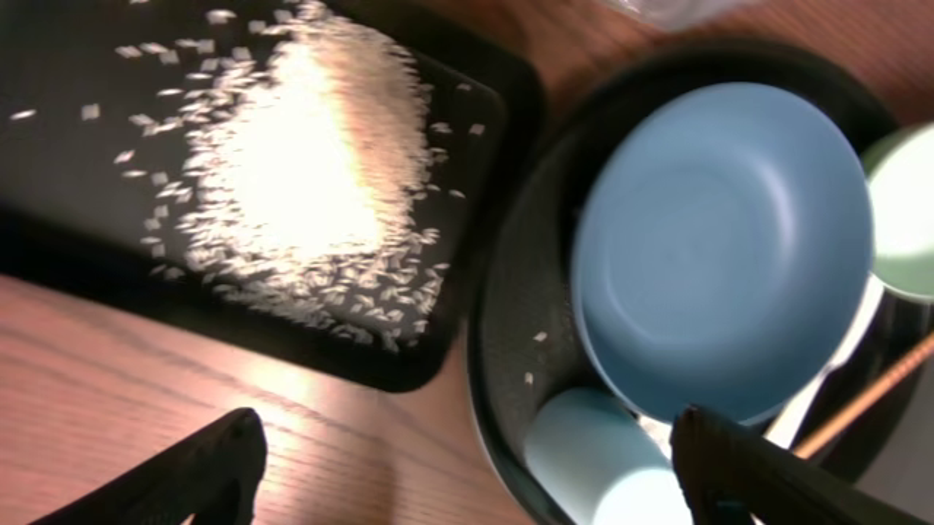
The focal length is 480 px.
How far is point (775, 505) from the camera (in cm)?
6.5
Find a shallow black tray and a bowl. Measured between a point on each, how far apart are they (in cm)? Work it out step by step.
Shallow black tray: pixel (76, 210), depth ≈ 23.7 cm
Bowl: pixel (899, 158), depth ≈ 30.4 cm
Difference in the image plane ≈ 47.9 cm
Depth difference = 30.4 - 23.7 = 6.7 cm
Distance = sqrt(difference in the image plane^2 + depth difference^2) = sqrt(47.9^2 + 6.7^2) = 48.4 cm
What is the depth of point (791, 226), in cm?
32.3
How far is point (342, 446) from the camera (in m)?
0.289
